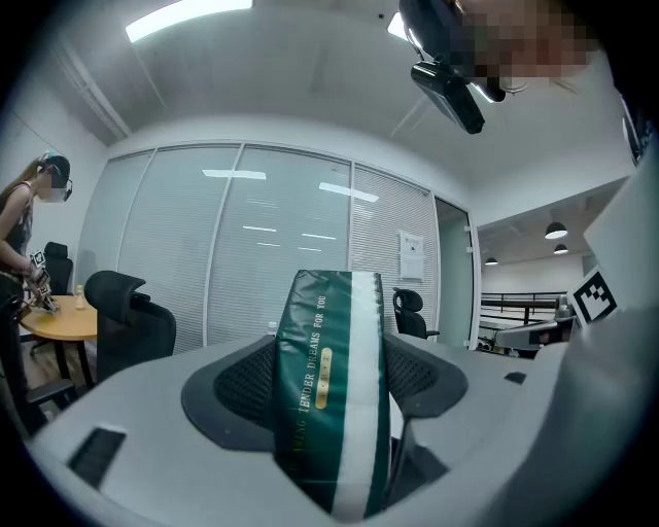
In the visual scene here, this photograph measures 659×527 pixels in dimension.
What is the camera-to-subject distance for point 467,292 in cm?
177.5

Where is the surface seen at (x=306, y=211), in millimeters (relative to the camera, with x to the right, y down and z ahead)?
(-183, -424, 1250)

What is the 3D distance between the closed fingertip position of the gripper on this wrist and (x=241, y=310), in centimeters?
117.5

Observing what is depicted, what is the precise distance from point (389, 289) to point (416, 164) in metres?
1.703

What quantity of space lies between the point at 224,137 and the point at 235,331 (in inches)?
72.38

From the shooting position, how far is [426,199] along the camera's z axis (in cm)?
163.8

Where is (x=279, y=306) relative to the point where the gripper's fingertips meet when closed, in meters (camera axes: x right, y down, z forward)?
(-0.373, 0.276, 0.999)

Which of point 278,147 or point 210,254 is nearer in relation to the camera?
point 210,254

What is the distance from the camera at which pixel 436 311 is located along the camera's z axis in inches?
56.72

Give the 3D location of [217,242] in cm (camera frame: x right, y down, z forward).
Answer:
(-85.5, -15.4, 105.0)

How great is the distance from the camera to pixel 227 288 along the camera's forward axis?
1031 mm

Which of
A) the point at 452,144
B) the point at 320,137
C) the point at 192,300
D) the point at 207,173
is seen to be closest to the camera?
the point at 192,300

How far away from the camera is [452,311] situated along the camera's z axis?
1.835m

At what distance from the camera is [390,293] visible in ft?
4.417

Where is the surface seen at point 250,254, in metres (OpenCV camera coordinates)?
(-0.588, -0.057, 1.104)

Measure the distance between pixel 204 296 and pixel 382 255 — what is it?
151.5 centimetres

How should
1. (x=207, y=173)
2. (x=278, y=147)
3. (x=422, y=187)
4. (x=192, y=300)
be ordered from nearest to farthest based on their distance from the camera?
(x=192, y=300) → (x=207, y=173) → (x=278, y=147) → (x=422, y=187)

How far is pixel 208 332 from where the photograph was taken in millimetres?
949

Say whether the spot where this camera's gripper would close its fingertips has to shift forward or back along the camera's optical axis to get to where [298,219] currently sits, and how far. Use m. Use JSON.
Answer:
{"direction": "forward", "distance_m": 1.114}

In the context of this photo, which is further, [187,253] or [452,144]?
[452,144]

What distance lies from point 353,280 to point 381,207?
1532mm

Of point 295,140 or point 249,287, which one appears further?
point 295,140

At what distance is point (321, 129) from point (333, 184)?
78.5cm

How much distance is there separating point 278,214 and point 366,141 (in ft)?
4.568

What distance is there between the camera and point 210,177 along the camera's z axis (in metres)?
1.076

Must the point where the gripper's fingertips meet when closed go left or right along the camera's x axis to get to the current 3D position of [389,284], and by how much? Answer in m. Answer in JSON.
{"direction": "right", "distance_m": 0.553}

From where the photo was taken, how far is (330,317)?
3.61 inches
